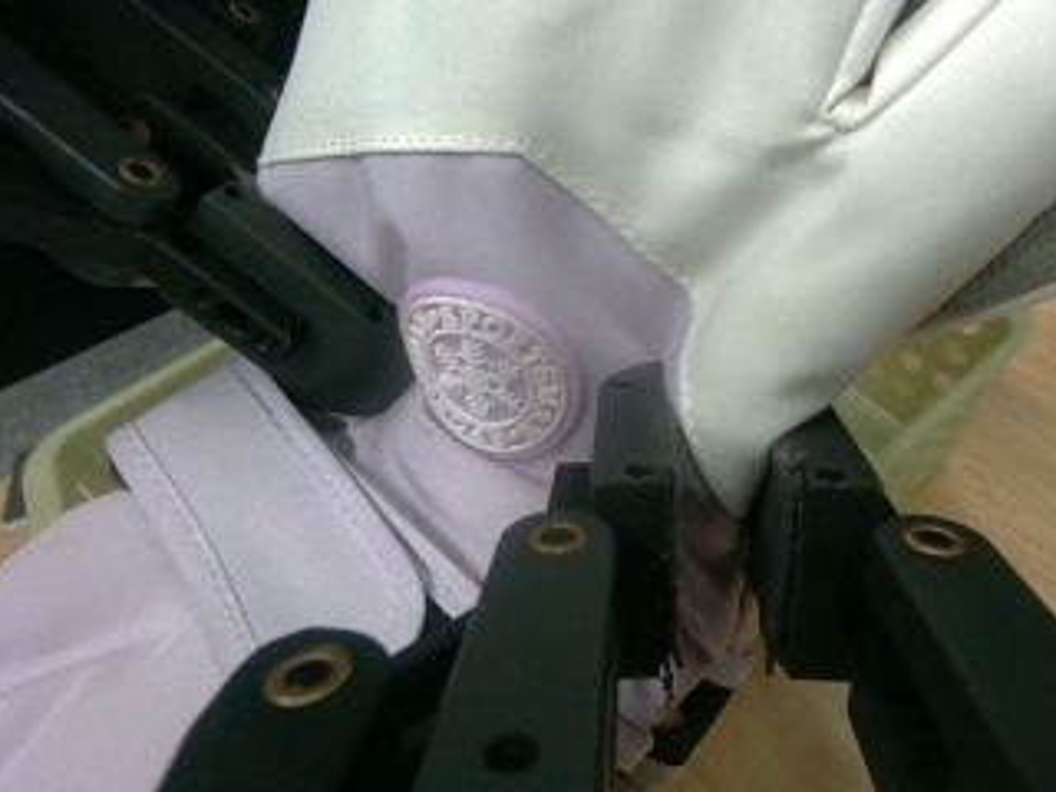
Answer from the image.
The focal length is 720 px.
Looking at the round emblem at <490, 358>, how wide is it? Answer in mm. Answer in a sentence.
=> The breadth of the round emblem at <490, 358> is about 20 millimeters.
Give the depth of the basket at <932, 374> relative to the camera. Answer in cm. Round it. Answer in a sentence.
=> Relative to the camera, the basket at <932, 374> sits at a depth of 27 centimeters.
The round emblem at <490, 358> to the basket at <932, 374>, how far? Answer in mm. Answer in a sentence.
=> The Euclidean distance from the round emblem at <490, 358> to the basket at <932, 374> measures 220 millimeters.
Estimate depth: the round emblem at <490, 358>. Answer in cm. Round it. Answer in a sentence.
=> Seen from the camera, the round emblem at <490, 358> lies at a depth of 9 centimeters.
